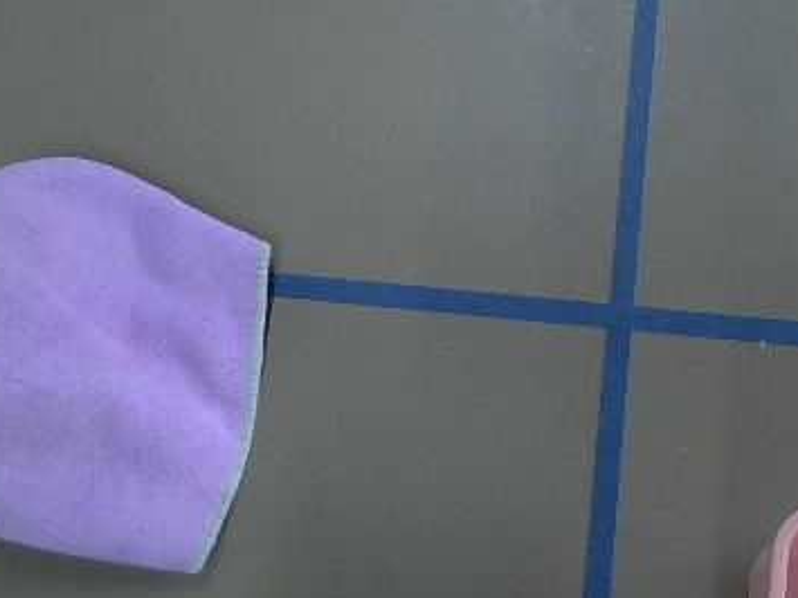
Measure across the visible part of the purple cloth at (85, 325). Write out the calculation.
Actual size ≈ 14.5 cm
Edges: (27, 544), (125, 175)
Size in pixels = √((125 - 27)² + (544 - 175)²) = 382 px
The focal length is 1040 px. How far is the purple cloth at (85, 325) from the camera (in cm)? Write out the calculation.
Distance from the camera = focal length × actual size / size in pixels = 1040 × 14.5 / 382 = 39.5 cm
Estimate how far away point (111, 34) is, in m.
0.469
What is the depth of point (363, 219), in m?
0.436
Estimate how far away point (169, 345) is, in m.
0.409
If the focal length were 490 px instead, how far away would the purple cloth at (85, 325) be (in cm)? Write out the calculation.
Distance from the camera = focal length × actual size / size in pixels = 490 × 14.5 / 382 = 18.6 cm
